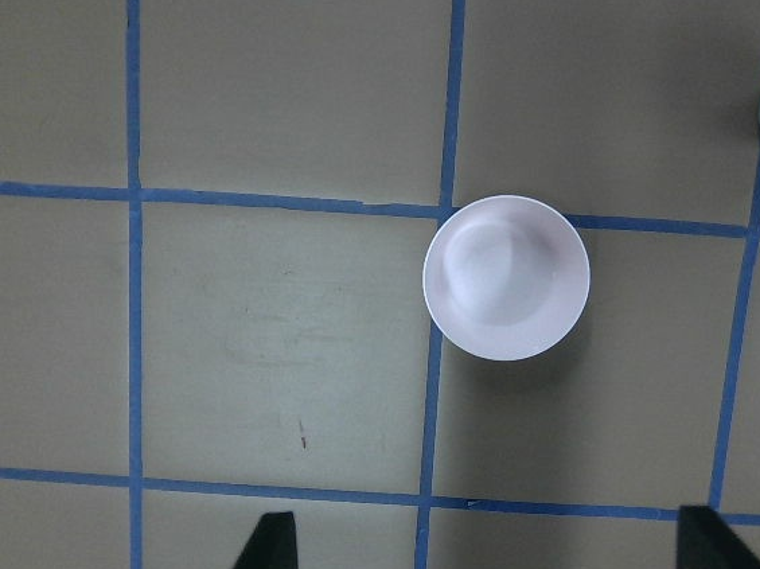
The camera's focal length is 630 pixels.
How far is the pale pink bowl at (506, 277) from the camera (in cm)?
45.0
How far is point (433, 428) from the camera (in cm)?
51.6
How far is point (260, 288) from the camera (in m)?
0.49
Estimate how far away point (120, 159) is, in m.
0.48
